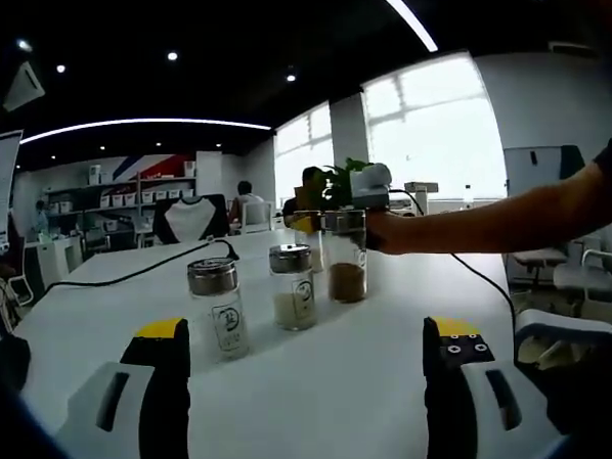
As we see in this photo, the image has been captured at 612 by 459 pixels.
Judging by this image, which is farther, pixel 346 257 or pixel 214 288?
pixel 346 257

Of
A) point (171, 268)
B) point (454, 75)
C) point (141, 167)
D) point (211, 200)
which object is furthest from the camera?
point (141, 167)

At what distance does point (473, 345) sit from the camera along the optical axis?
63 mm

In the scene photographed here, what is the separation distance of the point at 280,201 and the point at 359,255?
13.462ft

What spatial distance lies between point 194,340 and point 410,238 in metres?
0.311

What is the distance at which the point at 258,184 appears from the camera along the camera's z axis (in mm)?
4872

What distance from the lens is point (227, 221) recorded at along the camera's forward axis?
3.763ft

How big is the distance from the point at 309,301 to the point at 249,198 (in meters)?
2.710

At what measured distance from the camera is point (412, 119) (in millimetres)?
2125

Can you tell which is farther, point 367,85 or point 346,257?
point 367,85

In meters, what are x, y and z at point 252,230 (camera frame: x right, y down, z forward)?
(-0.666, 0.013, 2.617)

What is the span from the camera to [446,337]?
7.5 centimetres

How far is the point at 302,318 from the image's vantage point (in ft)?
0.691

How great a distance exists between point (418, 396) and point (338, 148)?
321.1cm

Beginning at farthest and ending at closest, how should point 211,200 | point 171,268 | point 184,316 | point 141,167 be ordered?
point 141,167, point 211,200, point 171,268, point 184,316

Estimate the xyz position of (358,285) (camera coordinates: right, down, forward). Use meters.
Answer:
(0.069, 0.074, 0.270)

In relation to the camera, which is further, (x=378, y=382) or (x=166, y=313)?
(x=166, y=313)

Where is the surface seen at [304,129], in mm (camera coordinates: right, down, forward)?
(-31, -1814, 3610)

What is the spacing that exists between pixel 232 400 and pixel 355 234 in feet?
0.727

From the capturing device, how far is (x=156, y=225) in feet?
3.260

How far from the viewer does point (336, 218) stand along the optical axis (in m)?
0.265

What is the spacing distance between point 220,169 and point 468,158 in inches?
197.63

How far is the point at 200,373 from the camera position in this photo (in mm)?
133
